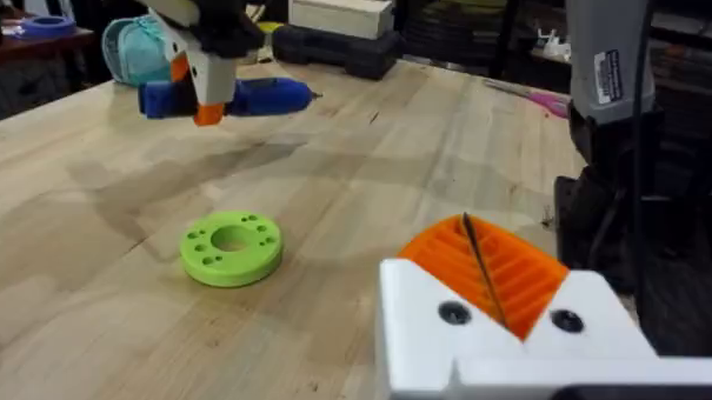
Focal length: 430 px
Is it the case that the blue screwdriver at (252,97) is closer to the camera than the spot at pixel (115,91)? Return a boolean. True
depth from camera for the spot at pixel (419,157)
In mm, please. About 593 millimeters.
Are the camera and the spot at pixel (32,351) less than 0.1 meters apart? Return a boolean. False
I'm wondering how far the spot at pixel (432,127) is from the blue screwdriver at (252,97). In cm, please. About 30.0 centimeters.
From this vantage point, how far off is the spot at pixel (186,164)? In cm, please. About 52.2 centimeters.
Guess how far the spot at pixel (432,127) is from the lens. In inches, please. About 26.7 inches.
